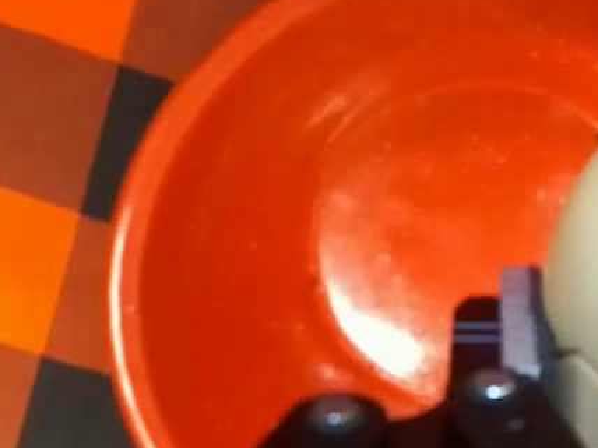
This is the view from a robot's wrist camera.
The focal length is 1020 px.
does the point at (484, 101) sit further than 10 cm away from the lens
yes
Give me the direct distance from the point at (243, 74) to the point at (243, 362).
approximately 7.6 cm
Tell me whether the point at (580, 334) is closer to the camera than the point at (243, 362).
yes
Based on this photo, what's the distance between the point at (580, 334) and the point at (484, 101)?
approximately 11.9 cm
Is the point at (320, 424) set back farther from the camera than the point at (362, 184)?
no
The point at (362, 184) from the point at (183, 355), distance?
approximately 6.0 cm
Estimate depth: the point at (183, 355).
approximately 23.0 cm
